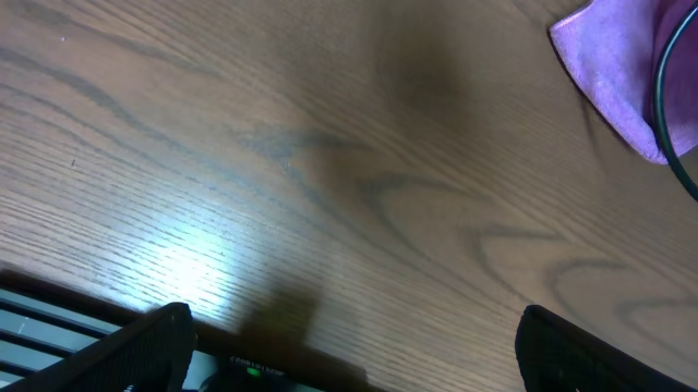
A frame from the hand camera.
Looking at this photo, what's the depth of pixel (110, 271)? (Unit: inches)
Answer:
roughly 10.8 inches
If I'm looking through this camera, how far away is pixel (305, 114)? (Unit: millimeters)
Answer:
roughly 303 millimeters
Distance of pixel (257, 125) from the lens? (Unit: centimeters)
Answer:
roughly 29.6 centimeters
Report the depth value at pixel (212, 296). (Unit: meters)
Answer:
roughly 0.290 meters
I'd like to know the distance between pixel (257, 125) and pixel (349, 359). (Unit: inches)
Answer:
roughly 8.6 inches
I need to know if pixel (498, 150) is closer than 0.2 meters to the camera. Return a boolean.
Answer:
false
